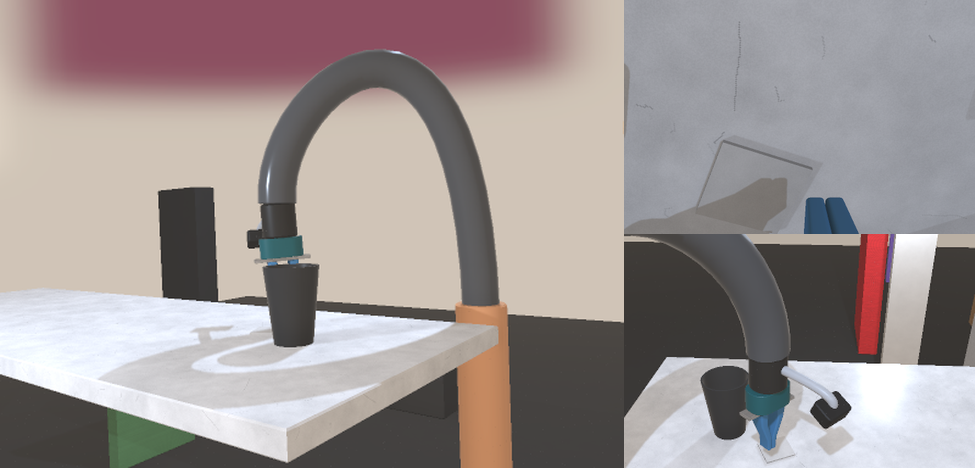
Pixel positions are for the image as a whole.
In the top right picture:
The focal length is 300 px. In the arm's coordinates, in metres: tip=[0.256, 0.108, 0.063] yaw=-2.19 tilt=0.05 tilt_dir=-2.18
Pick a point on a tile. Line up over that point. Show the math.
Tile: at (752, 188)
Where the gripper would land: (807, 165)
Error right in the picture: about -0.032 m
Error up in the picture: about -0.013 m
Picture right, in the arm's axes = (cos(yaw), sin(yaw)) = (cos(-2.19), sin(-2.19)) = (-0.580, -0.814)
Picture up, in the arm's axes = (-sin(yaw), cos(yaw)) = (0.814, -0.580)
Move = error right * picture right + error up * picture up = -0.032 * (-0.580, -0.814) + (-0.013) * (0.814, -0.580) = (0.008, 0.034) m
New position = tip + move = (0.256, 0.108) + (0.008, 0.034) = (0.264, 0.142) m
Length of the move = sqrt(0.008^2 + 0.034^2) = 0.035 m
Lined up to begin with (within 0.02 m)? 0.035 >= 0.02, so no
